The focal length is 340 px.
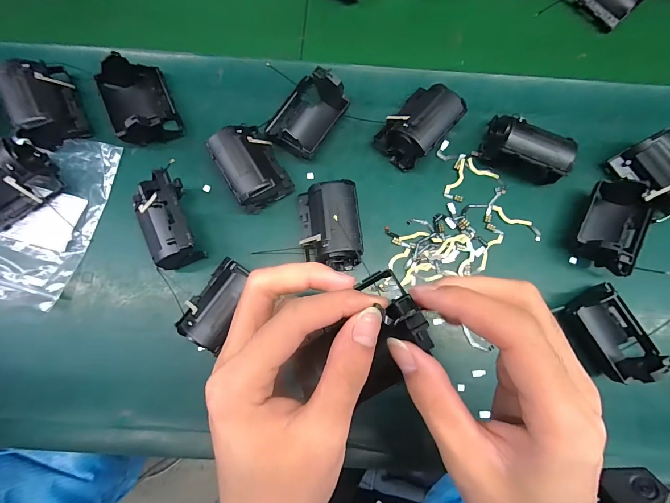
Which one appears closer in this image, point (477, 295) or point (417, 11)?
point (477, 295)

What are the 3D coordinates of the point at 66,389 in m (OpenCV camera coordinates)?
(-0.220, 0.113, 0.276)

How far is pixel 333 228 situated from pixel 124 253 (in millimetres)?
188

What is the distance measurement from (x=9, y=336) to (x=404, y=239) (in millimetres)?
344

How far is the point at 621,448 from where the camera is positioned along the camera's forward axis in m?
0.273

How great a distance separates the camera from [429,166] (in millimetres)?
321

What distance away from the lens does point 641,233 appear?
11.56 inches

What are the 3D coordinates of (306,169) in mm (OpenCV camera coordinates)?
(-27, -77, 318)

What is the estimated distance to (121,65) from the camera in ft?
0.994

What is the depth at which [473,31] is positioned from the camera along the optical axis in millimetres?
354

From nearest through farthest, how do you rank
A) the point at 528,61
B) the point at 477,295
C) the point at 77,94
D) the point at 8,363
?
the point at 477,295, the point at 8,363, the point at 77,94, the point at 528,61

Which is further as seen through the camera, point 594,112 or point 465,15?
point 465,15

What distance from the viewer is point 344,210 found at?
268 millimetres

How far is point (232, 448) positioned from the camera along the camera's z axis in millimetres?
145

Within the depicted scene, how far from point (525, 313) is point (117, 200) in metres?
0.331

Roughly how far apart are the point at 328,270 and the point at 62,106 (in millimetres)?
301

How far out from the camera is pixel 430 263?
299mm

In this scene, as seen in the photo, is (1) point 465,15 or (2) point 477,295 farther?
(1) point 465,15

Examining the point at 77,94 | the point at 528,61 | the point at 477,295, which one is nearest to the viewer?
the point at 477,295

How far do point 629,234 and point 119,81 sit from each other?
0.478m

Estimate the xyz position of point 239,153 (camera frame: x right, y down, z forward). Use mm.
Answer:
(-79, -80, 275)

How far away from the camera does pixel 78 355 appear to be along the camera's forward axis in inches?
11.04

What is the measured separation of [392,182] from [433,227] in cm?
5.7
